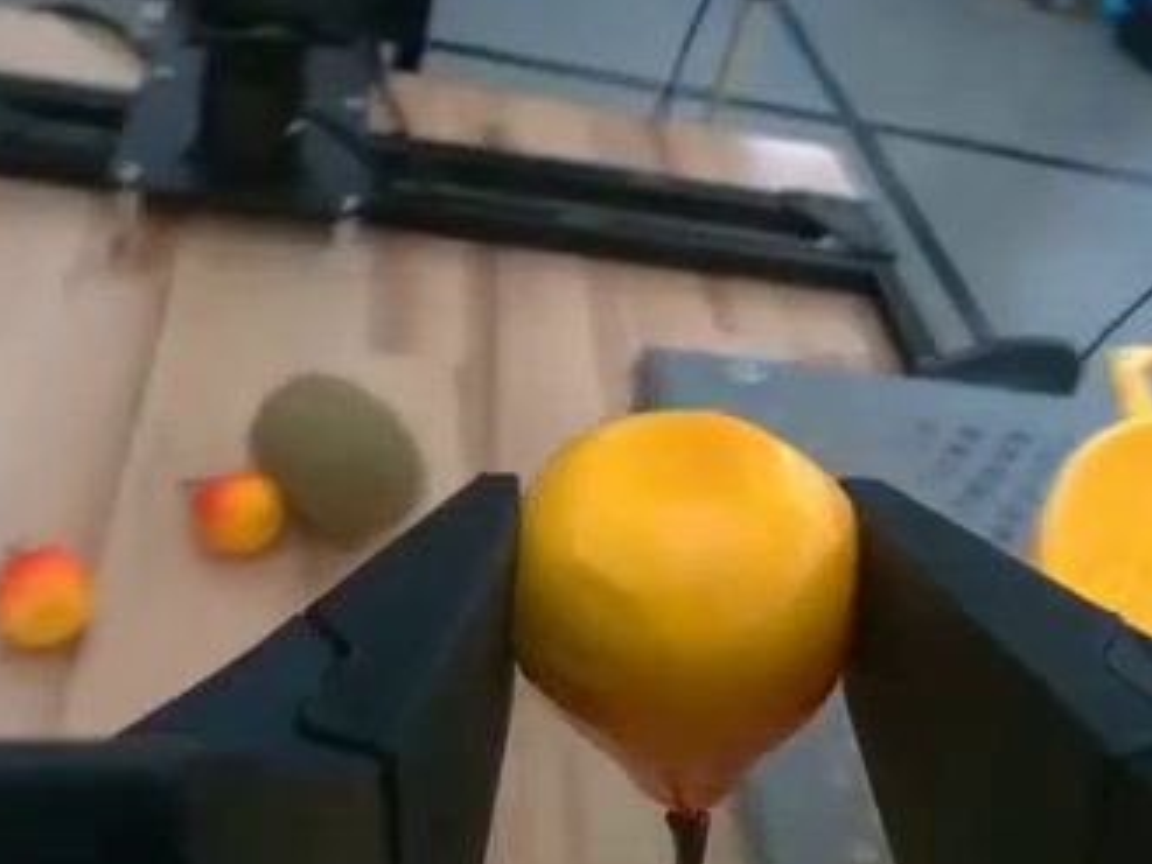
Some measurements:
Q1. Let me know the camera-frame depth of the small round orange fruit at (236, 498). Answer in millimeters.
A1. Maybe 417 millimeters.

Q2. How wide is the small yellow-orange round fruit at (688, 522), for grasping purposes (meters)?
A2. Best guess: 0.031 meters.

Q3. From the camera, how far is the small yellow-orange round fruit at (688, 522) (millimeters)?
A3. Around 96 millimeters.

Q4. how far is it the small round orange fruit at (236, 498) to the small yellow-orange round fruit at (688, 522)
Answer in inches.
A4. Looks like 13.9 inches.

